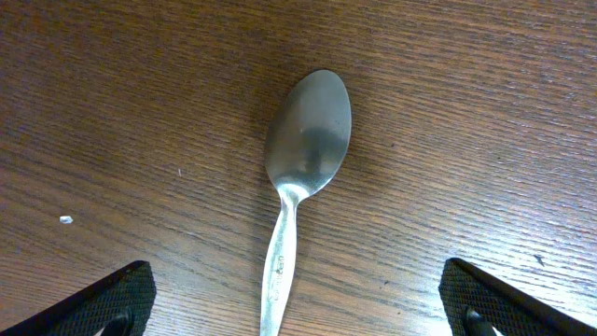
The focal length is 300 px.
Which side of the fingers is the spoon near <308, 139> on, and how far over (centimetres)? Return JSON. Use signs: + is left.
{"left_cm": -0.4}
The spoon near <308, 139> is how far from the camera (centimetres)? Return JSON.
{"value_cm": 10.3}
